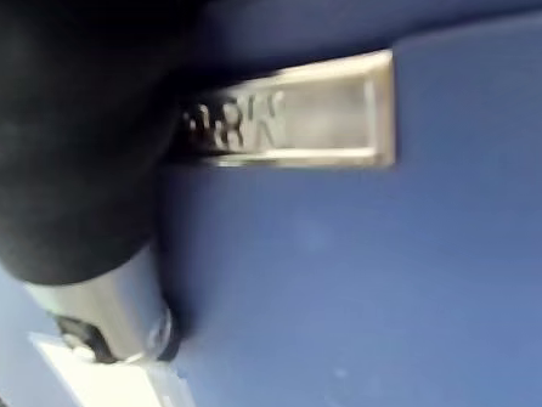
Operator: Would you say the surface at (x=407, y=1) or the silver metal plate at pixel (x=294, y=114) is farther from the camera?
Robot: silver metal plate at pixel (x=294, y=114)
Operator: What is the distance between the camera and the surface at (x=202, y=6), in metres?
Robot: 0.06
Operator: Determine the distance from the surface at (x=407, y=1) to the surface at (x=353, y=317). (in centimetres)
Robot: 6
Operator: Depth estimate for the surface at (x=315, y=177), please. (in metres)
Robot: 0.07
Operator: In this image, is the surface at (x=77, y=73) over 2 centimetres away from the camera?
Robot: Yes
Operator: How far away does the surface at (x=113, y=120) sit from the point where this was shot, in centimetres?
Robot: 6
